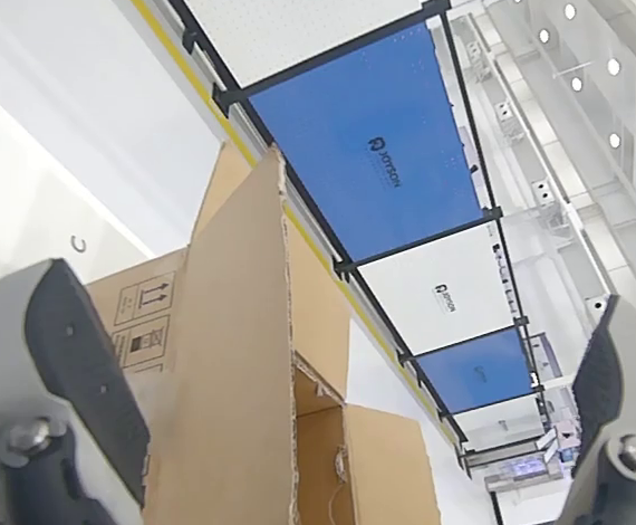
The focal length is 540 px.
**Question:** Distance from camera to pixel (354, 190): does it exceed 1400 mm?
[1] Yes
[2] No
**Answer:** [1]

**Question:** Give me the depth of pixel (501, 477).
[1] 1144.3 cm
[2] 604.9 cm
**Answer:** [2]

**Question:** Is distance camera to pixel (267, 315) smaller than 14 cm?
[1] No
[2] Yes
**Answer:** [1]

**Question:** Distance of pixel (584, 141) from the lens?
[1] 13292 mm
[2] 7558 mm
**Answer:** [2]

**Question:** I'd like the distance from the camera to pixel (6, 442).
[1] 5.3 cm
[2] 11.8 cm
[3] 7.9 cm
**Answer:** [3]

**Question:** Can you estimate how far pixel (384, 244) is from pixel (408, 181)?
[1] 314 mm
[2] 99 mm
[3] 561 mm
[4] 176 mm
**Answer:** [3]

